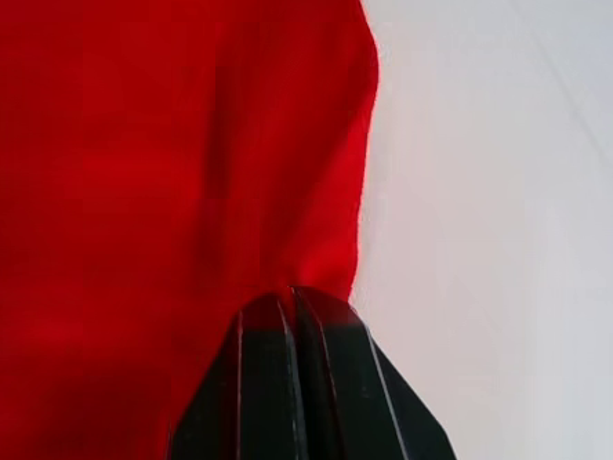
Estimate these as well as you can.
The spot at pixel column 507, row 0 lies at roughly 260 mm from the camera.
Relative to the camera, the spot at pixel column 247, row 399 sits at a depth of 62 mm.
Comparing the spot at pixel column 587, row 162 and the spot at pixel column 200, row 152, the more distant object is the spot at pixel column 587, row 162.
